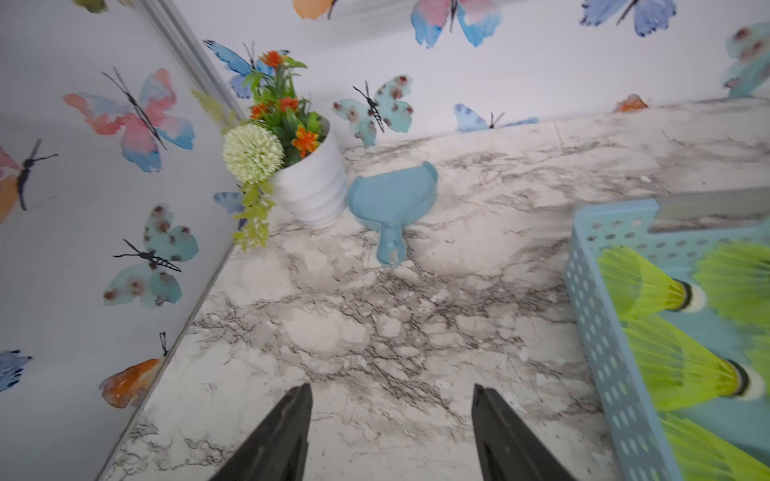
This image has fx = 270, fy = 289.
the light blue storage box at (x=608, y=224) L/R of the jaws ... right
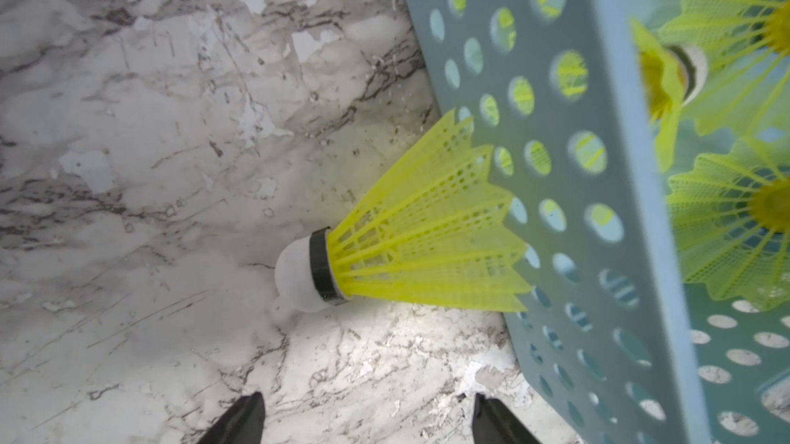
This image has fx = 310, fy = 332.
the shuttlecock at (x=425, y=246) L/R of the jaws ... right
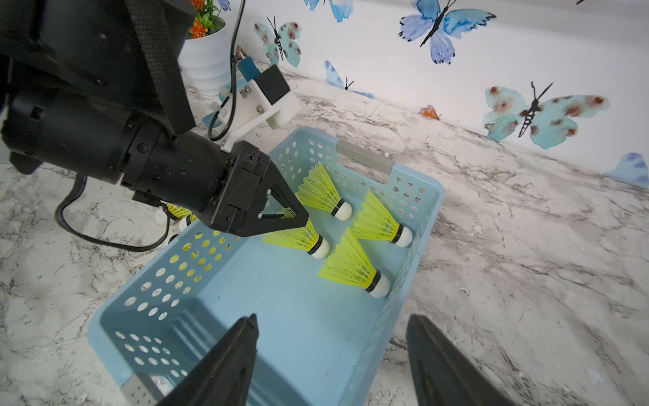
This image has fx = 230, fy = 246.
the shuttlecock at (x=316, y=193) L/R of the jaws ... left
